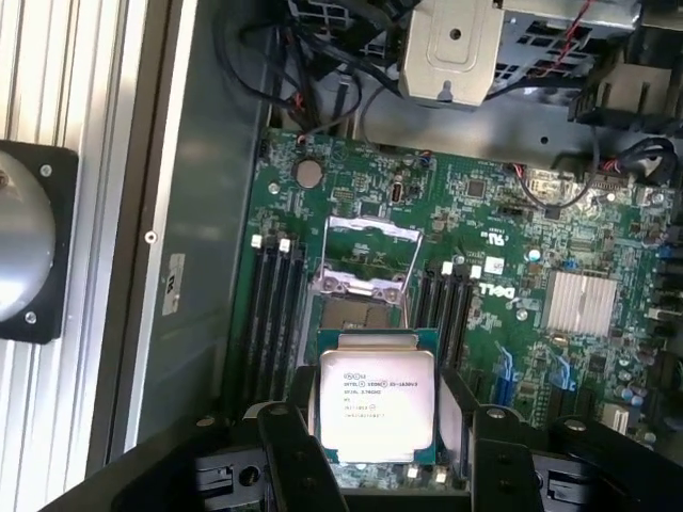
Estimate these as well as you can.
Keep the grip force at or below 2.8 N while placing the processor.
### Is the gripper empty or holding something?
Holding a processor chip

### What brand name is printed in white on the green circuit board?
DELL

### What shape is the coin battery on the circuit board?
Round, like a disc

### Which is closer: the green motherboard at <512, 353>, the spot at pixel <521, 461>?
the spot at pixel <521, 461>

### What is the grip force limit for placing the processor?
2.8 N

### Let me check the distance from the green motherboard at <512, 353> to the spot at <363, 251>. Report lengths in m.
about 0.134 m

### Report the point-to-point distance between the spot at pixel <398, 195> and the finned heat sink at <582, 302>. Report lengths in m.
about 0.150 m

### The spot at <363, 251> nearer to the lens than the spot at pixel <176, 331>? Return a boolean.
false

